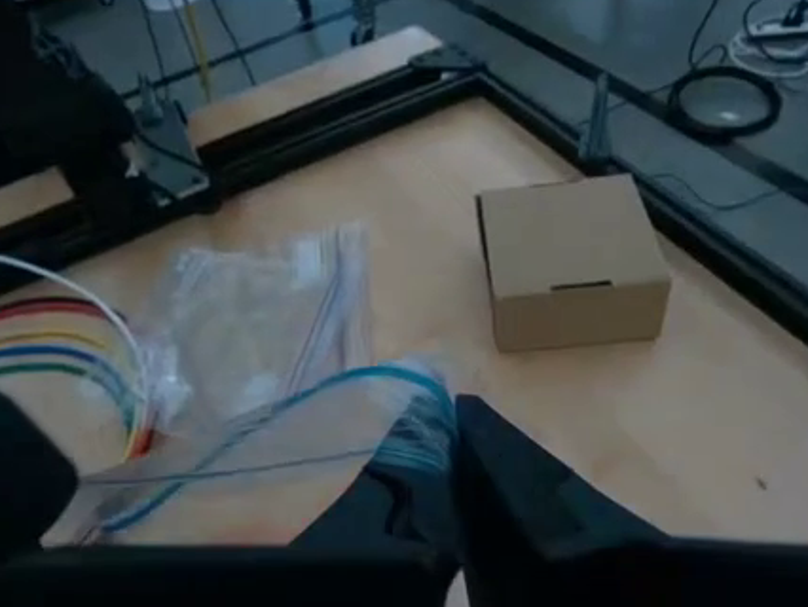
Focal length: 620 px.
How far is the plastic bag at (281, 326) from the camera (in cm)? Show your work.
Actual span ≈ 16.7 cm
Endpoints: (144, 348), (367, 313)
Span in the image = √((367 - 144)² + (348 - 313)²) = 226 px
Depth = focal length · actual span / span in the image = 620 · 16.7 / 226 = 45.8 cm
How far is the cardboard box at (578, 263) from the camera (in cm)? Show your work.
Actual span ≈ 10.2 cm
Endpoints: (489, 275), (658, 254)
Span in the image = √((658 - 489)² + (275 - 254)²) = 170 px
Depth = focal length · actual span / span in the image = 620 · 10.2 / 170 = 37.2 cm
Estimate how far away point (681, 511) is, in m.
0.317
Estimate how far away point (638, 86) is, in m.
1.973
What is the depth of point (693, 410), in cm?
35.4
